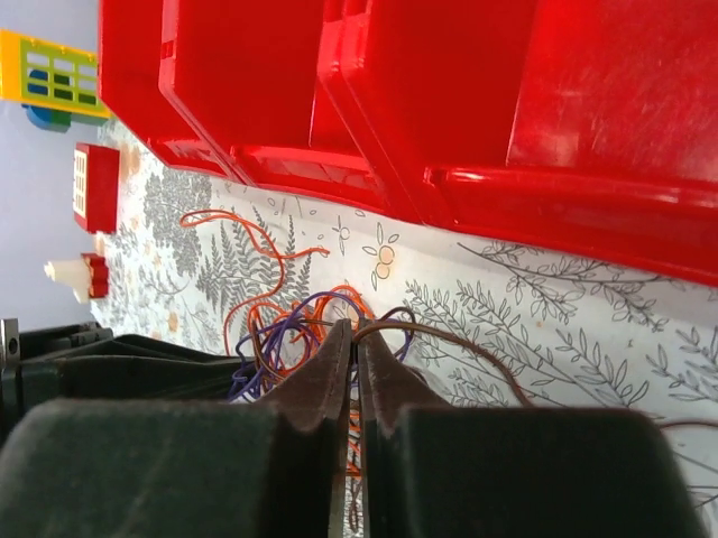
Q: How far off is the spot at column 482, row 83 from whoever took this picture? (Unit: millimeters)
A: About 141 mm.
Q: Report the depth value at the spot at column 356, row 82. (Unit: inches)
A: Its depth is about 4.5 in.
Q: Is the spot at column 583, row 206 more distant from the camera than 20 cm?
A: No
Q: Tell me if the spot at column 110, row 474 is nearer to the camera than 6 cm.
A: Yes
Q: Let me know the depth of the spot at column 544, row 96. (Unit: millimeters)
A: Close to 153 mm.
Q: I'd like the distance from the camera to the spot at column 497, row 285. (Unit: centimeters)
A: The spot at column 497, row 285 sits about 17.2 cm away.
